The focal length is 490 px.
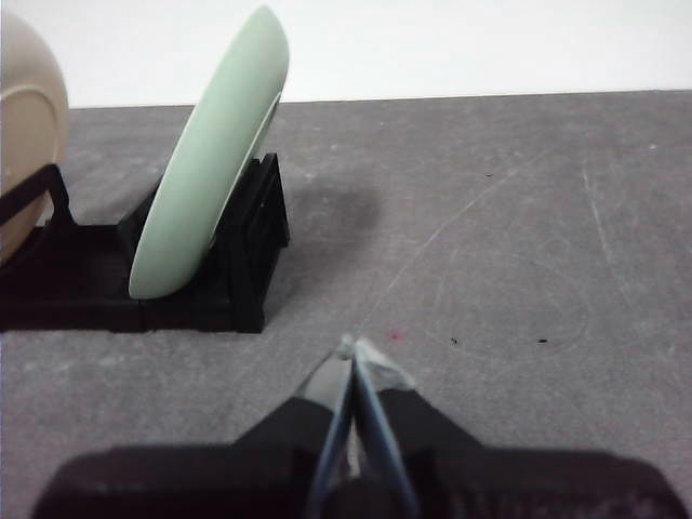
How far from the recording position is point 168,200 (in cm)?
22.6

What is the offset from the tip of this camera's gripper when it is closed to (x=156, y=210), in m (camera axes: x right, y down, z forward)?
(-0.092, -0.048, 0.092)

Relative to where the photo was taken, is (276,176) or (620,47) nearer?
(276,176)

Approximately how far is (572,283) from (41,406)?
33.9 cm

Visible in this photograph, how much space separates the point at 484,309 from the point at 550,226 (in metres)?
0.127

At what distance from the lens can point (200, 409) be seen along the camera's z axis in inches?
10.52

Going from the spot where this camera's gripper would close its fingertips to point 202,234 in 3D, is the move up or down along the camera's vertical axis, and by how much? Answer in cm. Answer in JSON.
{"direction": "up", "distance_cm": 3.8}

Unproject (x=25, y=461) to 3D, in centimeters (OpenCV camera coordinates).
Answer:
(-16.5, 10.2, 24.4)

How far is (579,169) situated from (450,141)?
14.8 centimetres

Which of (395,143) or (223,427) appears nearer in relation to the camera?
(223,427)

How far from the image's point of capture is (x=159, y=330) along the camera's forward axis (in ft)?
1.061

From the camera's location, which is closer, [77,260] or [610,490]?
[610,490]

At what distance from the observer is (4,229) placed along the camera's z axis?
34.2 cm

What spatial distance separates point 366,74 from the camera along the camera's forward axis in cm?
71.3

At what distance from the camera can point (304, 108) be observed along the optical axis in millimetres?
711

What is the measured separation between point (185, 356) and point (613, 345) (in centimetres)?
25.8

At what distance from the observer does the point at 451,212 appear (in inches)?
17.14

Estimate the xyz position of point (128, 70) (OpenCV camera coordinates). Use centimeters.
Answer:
(-34.0, -28.1, 73.6)

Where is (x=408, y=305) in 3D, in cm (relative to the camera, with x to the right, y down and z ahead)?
(3.6, 3.2, 33.1)

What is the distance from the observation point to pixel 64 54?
0.728 m

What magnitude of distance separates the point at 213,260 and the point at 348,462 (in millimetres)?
164

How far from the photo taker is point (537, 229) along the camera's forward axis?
1.318ft

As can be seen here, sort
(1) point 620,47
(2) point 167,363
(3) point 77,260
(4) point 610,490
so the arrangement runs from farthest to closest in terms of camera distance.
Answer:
1. (1) point 620,47
2. (3) point 77,260
3. (2) point 167,363
4. (4) point 610,490

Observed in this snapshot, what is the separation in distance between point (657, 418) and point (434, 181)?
30.1 cm

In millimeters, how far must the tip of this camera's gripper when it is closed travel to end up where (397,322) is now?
186

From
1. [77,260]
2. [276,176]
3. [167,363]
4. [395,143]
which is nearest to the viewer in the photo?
[167,363]

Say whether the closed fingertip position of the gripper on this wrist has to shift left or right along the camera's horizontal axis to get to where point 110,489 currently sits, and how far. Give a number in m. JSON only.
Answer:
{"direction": "left", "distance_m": 0.026}
